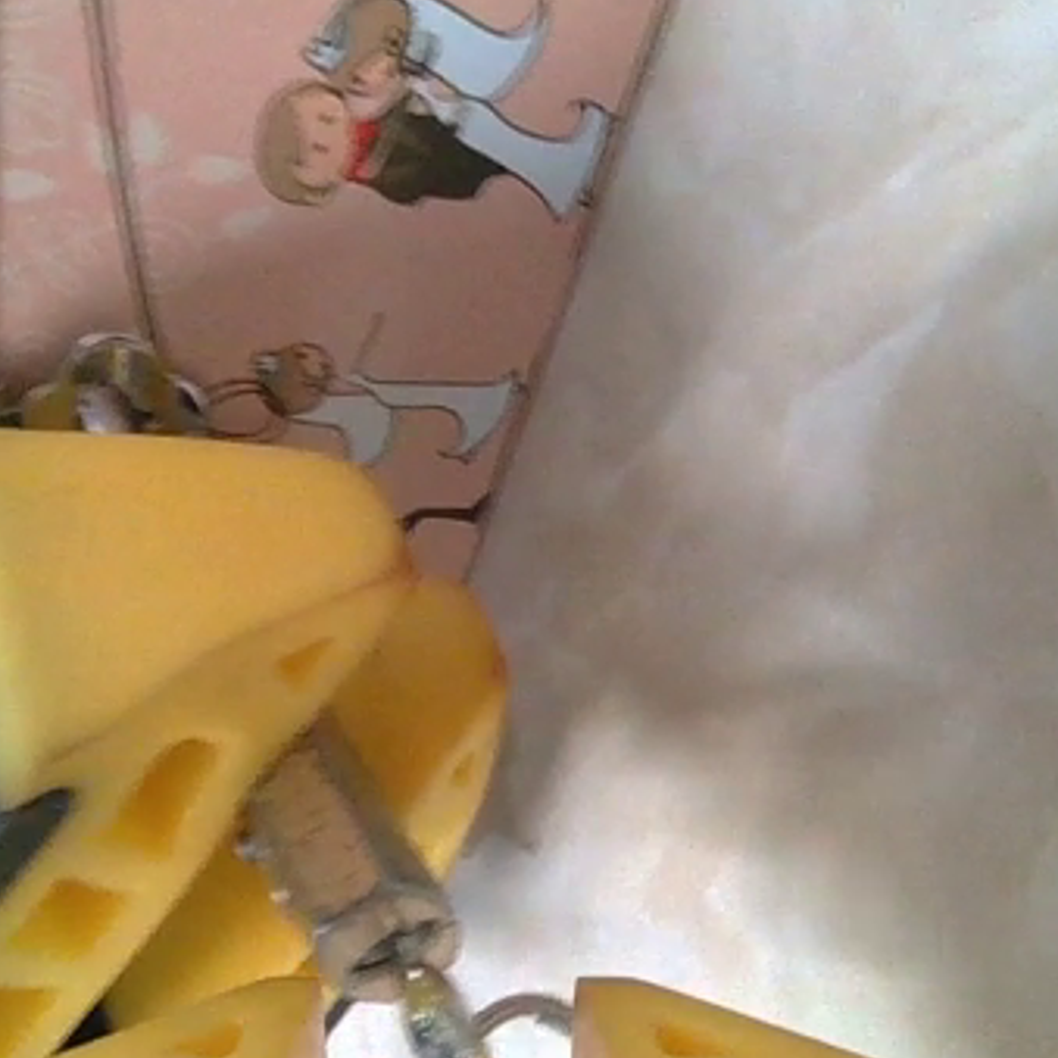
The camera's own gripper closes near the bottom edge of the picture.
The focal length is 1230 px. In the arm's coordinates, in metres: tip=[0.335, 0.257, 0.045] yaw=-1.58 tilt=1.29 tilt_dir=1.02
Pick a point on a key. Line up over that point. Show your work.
Key: at (435, 1037)
Going straight down, the gripper lands at: (845, 994)
Error right in the image ~ -0.011 m
Error up in the image ~ -0.003 m
Image right, in the arm's axes = (cos(yaw), sin(yaw)) = (cos(-1.58), sin(-1.58)) = (-0.009, -1.000)
Image up, in the arm's axes = (-sin(yaw), cos(yaw)) = (1.000, -0.009)
Move = error right * image right + error up * image up = -0.011 * (-0.009, -1.000) + (-0.003) * (1.000, -0.009) = (-0.003, 0.011) m
Target = tip + move = (0.335, 0.257) + (-0.003, 0.011) = (0.332, 0.268) m
Distance to move = sqrt((-0.003)**2 + 0.011**2) = 0.011 m
Lined up already (within 0.02 m)? 0.011 < 0.02, so yes
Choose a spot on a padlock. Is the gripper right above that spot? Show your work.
Padlock: at (344, 872)
Going straight down, the gripper lands at: (845, 994)
Error right in the image ~ -0.012 m
Error up in the image ~ 0.011 m
Image right, in the arm's axes = (cos(yaw), sin(yaw)) = (cos(-1.58), sin(-1.58)) = (-0.009, -1.000)
Image up, in the arm's axes = (-sin(yaw), cos(yaw)) = (1.000, -0.009)
Move = error right * image right + error up * image up = -0.012 * (-0.009, -1.000) + 0.011 * (1.000, -0.009) = (0.011, 0.012) m
Target = tip + move = (0.335, 0.257) + (0.011, 0.012) = (0.346, 0.269) m
Distance to move = sqrt(0.011**2 + 0.012**2) = 0.016 m
Lined up (within 0.02 m)? 0.016 < 0.02, so yes
